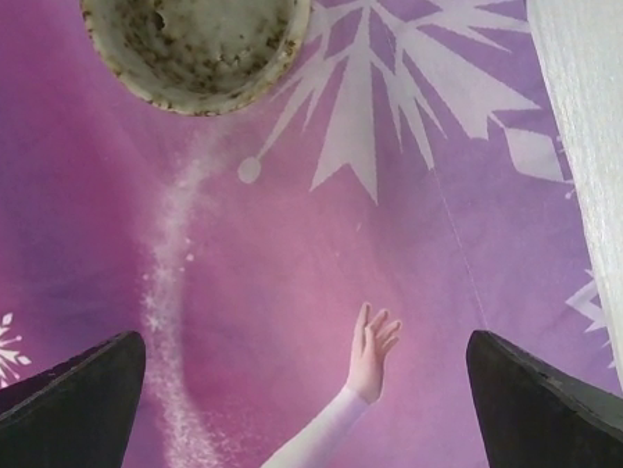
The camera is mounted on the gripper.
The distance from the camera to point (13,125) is 0.22m.
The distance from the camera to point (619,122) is 0.20m.
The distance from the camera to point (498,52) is 0.20m.
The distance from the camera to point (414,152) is 0.21m.
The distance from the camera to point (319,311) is 0.23m.
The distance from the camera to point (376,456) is 0.25m.
